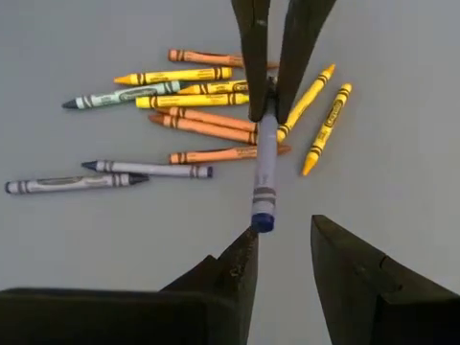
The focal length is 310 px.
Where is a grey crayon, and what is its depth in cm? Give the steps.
Pixel: (116, 180)
Edges: (5, 188), (147, 178)
Size in the image = sqrt((147 - 5)^2 + (188 - 178)^2) = 142 px
Physical size ≈ 9.3 cm
Depth = focal length * physical size / size in the image = 310 * 9.3 / 142 = 20.3 cm
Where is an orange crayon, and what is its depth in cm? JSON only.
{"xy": [190, 114], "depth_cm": 23.8}
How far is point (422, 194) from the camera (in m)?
0.244
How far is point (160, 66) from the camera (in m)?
0.254
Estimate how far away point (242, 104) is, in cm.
25.2
